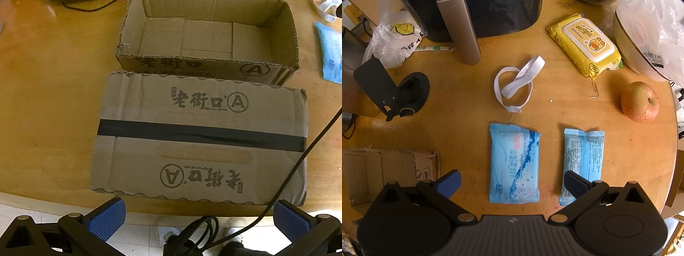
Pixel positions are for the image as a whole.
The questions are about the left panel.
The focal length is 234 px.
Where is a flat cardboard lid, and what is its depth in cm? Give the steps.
Pixel: (200, 139)
Opposite edges: (195, 200), (206, 78)
Span in pixels = √((206 - 195)² + (200 - 78)²) = 122 px
Physical span ≈ 12.5 cm
Depth = focal length · physical span / span in pixels = 234 · 12.5 / 122 = 24.0 cm
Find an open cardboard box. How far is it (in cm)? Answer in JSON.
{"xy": [207, 35], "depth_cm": 34.4}
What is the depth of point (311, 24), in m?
0.37
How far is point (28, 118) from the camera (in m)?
0.31
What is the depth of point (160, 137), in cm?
22.8
